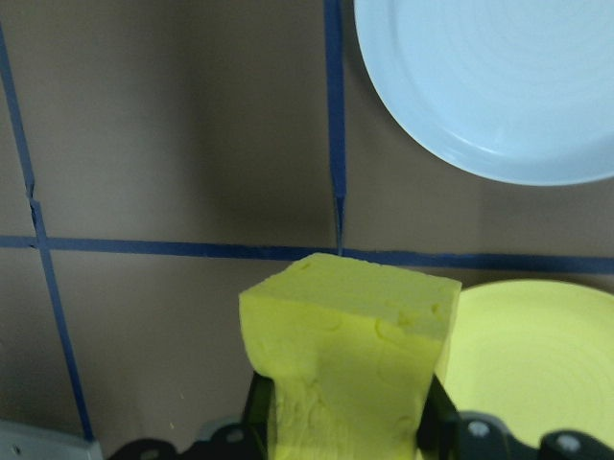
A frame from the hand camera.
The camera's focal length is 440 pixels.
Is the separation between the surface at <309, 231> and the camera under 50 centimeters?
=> yes
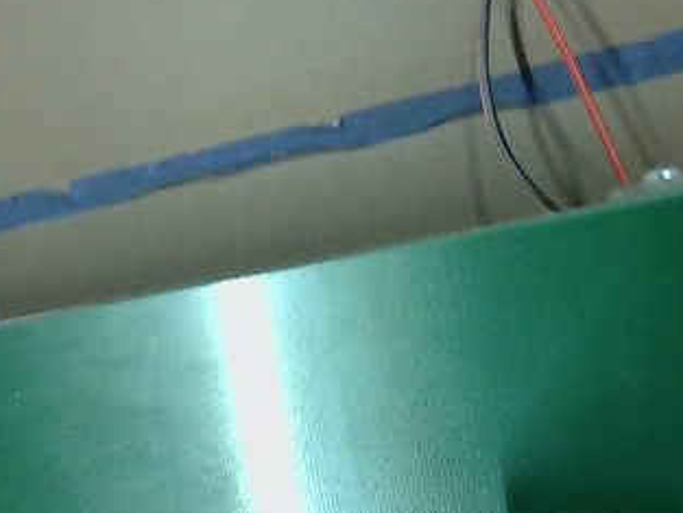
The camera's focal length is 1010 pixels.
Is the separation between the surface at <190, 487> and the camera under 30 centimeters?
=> yes
